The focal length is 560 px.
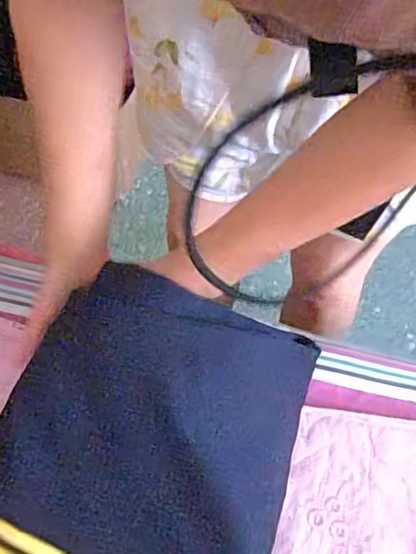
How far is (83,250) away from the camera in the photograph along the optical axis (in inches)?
18.78

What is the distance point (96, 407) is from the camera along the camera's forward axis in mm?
455

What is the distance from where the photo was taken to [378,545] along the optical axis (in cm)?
49.4

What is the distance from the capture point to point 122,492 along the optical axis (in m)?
0.445

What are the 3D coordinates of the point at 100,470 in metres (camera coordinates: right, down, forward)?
(-0.090, 0.159, 0.445)

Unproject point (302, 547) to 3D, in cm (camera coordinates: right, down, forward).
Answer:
(8.0, 23.7, 48.7)

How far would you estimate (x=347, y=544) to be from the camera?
0.493m

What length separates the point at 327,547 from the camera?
49.1 cm

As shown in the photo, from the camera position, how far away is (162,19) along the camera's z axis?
517mm

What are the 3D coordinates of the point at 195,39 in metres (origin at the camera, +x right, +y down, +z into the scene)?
(-0.014, -0.212, 0.515)

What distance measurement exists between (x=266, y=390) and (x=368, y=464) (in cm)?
13.1

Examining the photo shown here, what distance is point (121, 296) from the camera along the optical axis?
0.470m

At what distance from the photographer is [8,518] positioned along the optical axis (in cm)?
41.8
